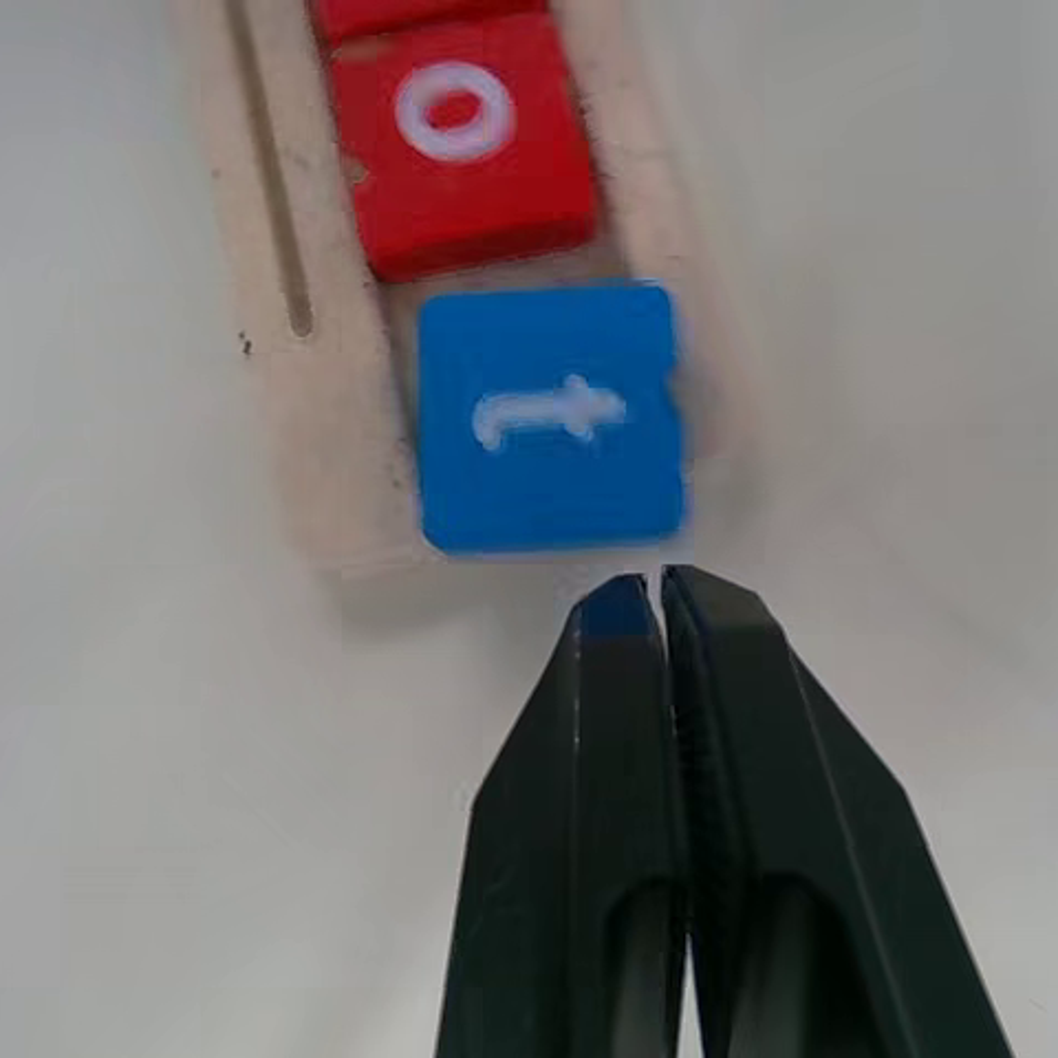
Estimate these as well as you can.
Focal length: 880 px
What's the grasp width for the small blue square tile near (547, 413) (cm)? 3.1 centimetres
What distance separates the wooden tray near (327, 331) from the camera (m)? 0.117 metres
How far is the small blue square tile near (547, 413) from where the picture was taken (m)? 0.105 metres
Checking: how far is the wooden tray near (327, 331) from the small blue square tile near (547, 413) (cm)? 3.5 centimetres
